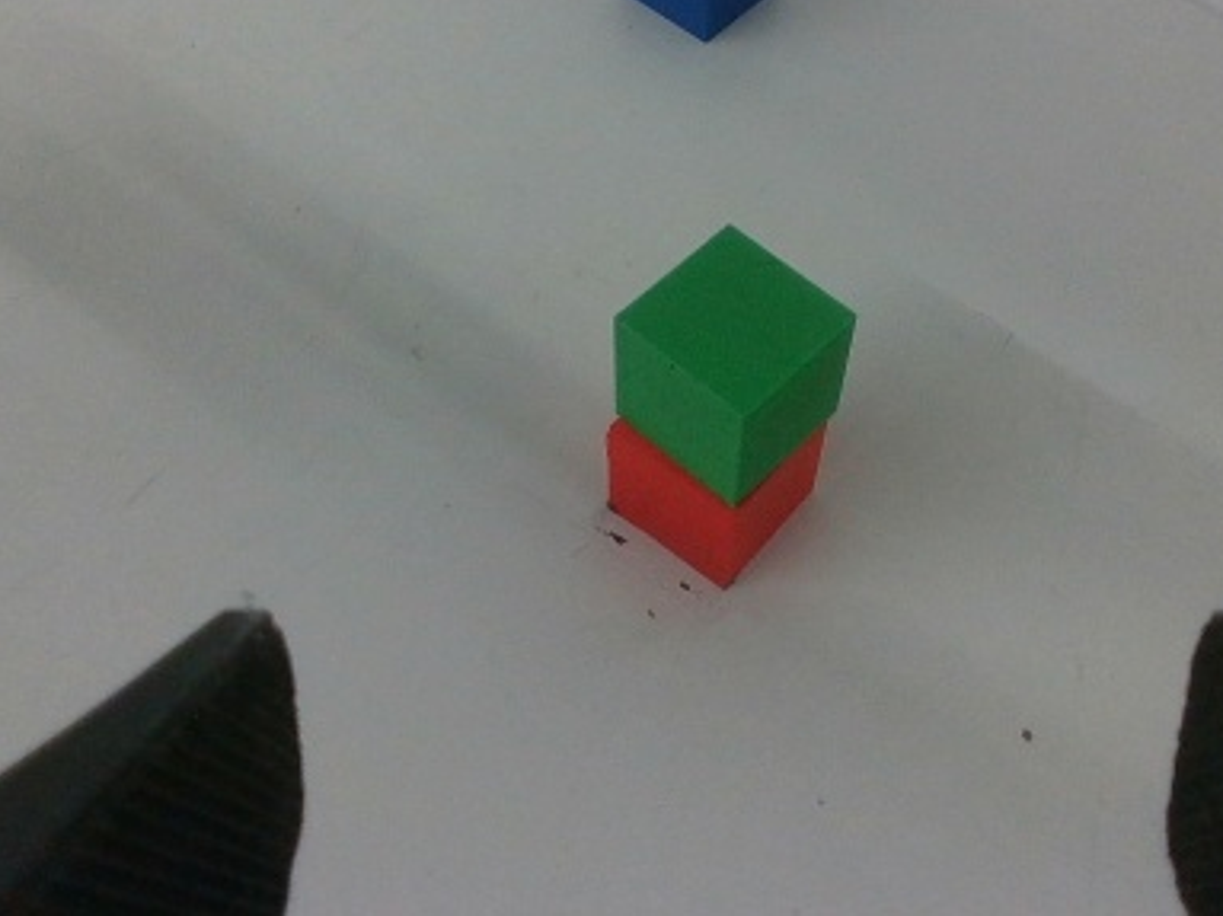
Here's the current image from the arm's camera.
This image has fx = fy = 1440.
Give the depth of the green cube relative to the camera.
about 397 millimetres

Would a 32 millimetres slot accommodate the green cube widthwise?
no

